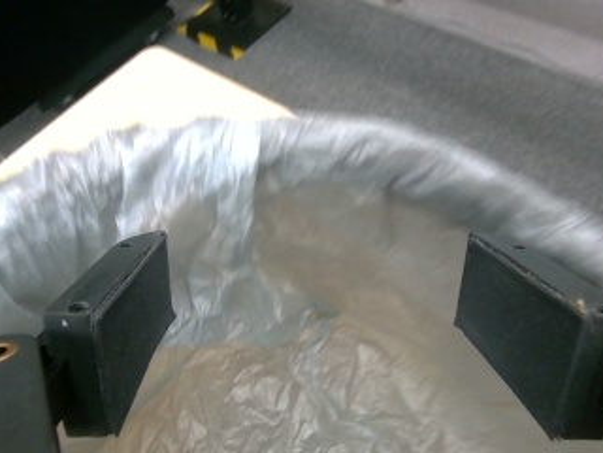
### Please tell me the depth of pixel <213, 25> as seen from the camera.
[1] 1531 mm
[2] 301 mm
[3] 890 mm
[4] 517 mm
[1]

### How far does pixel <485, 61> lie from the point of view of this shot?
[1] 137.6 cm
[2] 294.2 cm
[1]

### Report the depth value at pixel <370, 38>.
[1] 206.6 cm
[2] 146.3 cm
[2]

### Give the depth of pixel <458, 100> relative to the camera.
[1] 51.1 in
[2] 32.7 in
[1]

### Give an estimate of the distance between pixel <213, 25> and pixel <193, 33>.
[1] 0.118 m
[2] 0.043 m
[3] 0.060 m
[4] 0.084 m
[4]

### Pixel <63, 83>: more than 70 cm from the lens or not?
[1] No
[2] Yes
[2]

